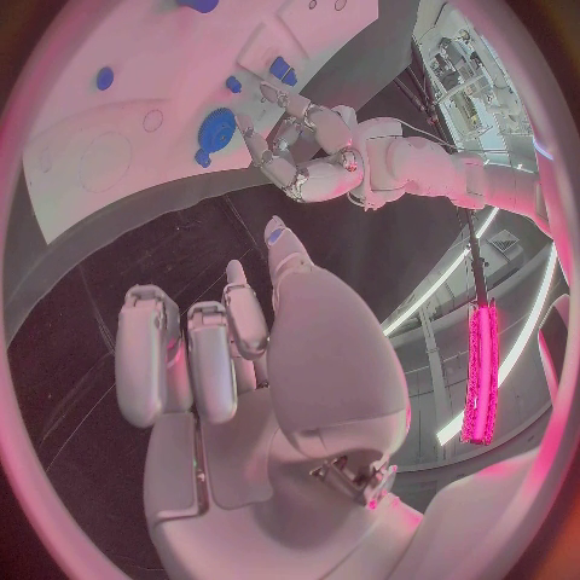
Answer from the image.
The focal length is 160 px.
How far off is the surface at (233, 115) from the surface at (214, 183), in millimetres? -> 148 mm
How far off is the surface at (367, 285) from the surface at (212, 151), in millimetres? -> 1038 mm
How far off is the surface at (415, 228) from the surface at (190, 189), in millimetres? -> 1058 mm
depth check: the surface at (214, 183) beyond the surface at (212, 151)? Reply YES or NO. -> YES
